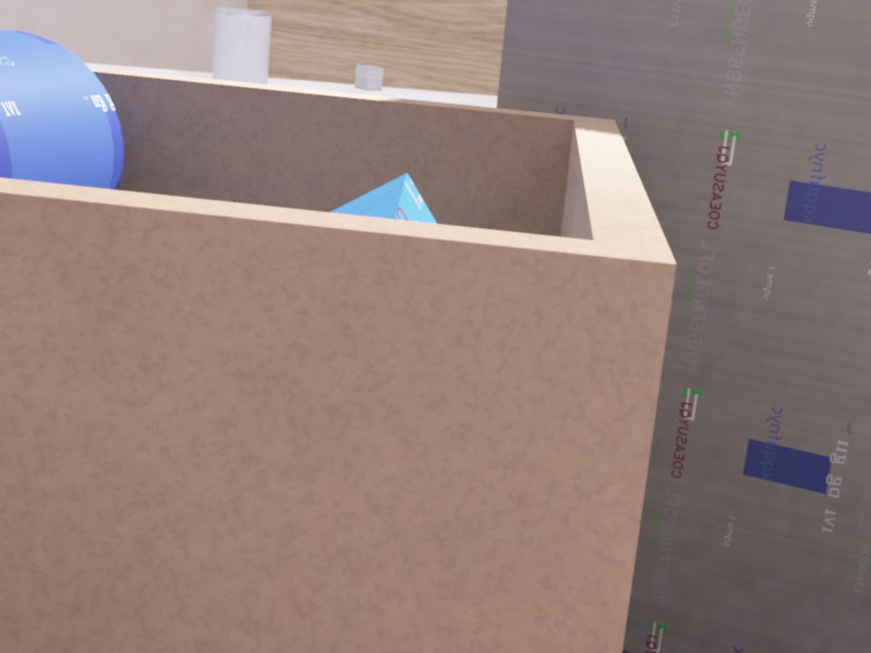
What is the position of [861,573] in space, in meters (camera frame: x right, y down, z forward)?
(0.125, 0.073, 0.407)

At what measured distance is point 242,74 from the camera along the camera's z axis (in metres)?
1.84

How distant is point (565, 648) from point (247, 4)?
3533 millimetres

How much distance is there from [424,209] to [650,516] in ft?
0.54

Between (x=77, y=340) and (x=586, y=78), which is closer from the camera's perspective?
(x=77, y=340)

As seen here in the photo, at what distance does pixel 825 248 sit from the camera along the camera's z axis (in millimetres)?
393

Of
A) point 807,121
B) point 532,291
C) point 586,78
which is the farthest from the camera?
point 586,78

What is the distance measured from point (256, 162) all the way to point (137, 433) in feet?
0.62

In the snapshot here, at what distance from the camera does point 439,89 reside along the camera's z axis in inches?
128.75

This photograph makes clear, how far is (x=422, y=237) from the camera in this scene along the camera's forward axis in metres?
0.20

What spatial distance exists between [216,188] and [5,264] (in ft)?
0.62

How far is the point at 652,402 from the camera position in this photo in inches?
8.18

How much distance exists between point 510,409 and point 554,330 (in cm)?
1.4

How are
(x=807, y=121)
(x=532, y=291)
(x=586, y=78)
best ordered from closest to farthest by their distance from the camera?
(x=532, y=291), (x=807, y=121), (x=586, y=78)

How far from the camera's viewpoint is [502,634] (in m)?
0.22

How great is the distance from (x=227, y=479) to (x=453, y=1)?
3.09 metres

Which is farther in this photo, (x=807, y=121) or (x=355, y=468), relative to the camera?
(x=807, y=121)

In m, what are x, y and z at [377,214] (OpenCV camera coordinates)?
(-0.012, -0.024, 0.293)

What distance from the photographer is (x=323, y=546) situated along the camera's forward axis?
0.715 feet

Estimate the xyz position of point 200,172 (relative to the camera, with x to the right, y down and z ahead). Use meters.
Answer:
(-0.067, -0.044, 0.397)

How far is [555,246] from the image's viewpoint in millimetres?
207

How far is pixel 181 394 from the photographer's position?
213 mm

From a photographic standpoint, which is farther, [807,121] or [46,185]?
[807,121]
